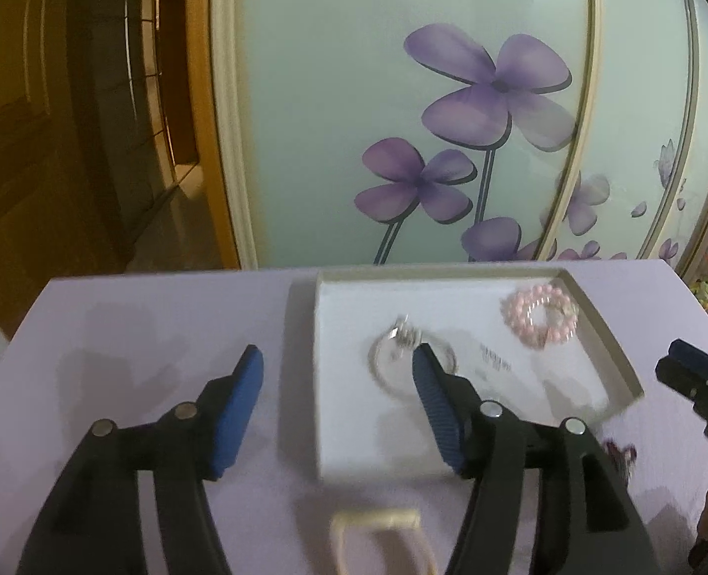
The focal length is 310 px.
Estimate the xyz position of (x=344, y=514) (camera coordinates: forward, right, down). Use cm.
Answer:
(12.8, -0.3, 11.9)

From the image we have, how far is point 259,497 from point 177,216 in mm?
2294

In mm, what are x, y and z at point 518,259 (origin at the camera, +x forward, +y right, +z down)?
(806, 487, -78)

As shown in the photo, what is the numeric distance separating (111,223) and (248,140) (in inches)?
53.95

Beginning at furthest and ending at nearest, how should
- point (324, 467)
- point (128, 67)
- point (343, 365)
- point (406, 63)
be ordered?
point (128, 67) > point (406, 63) > point (343, 365) > point (324, 467)

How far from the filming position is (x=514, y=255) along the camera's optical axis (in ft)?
2.598

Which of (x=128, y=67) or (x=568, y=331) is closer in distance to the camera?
(x=568, y=331)

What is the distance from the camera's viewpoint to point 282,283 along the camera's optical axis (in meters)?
0.307

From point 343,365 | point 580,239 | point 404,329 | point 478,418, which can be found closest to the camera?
point 478,418

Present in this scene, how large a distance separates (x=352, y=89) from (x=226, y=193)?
0.320 m

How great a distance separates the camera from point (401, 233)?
0.702 metres

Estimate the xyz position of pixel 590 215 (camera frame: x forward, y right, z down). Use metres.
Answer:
(0.769, 0.790, -0.228)

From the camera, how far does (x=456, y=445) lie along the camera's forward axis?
71 millimetres

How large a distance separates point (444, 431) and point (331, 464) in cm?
12.4

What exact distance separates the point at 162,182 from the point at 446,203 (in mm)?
2307

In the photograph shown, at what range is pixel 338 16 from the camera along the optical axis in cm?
37.1

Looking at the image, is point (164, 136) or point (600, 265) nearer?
point (600, 265)

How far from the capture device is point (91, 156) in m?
1.003

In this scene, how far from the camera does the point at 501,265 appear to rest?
1.019 ft

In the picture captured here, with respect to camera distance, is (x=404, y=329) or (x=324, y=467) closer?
(x=324, y=467)

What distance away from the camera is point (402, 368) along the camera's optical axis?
0.235 meters

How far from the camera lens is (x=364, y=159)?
1.875 feet

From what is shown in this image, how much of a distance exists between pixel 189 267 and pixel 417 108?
1.494 meters
